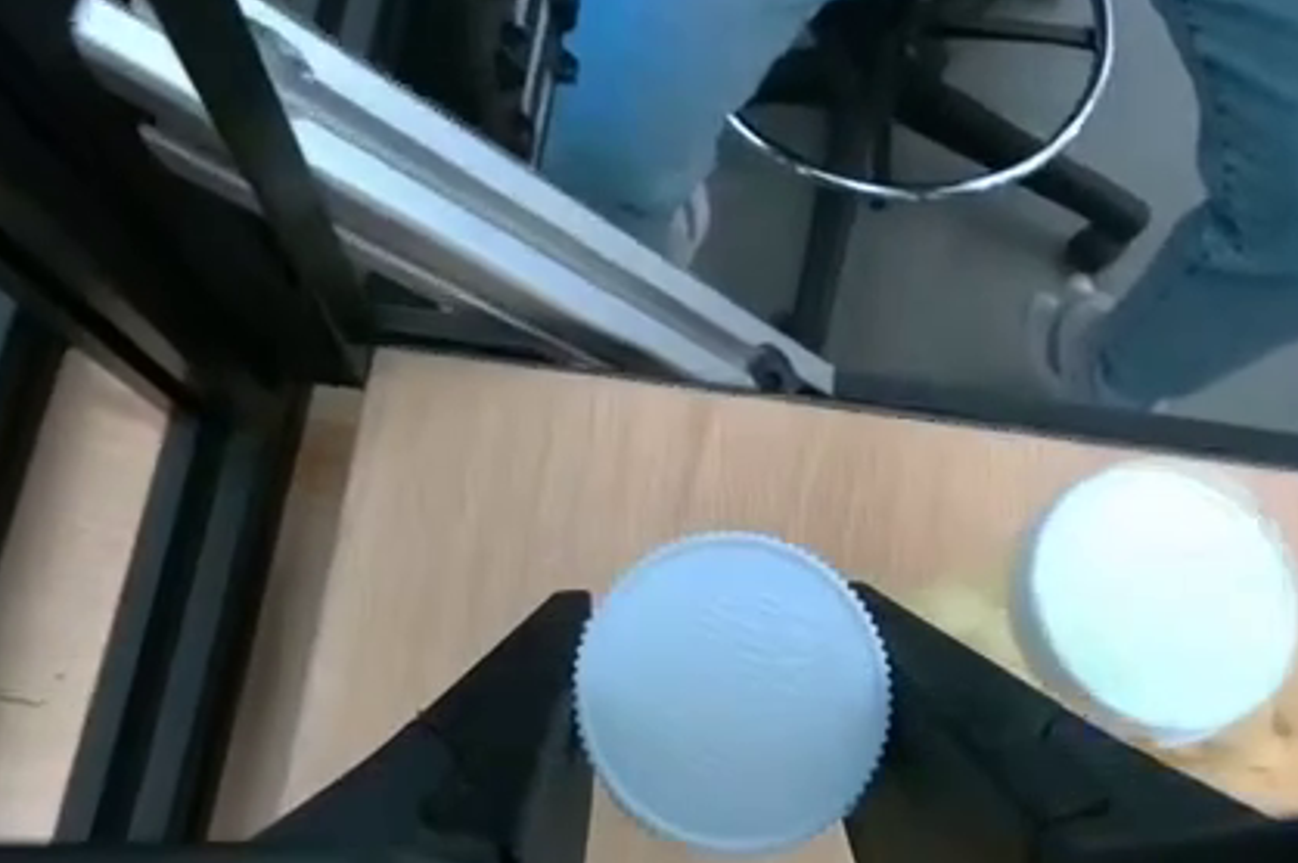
the white-capped bottle @ x=734, y=687 aperture needed - 26 mm.
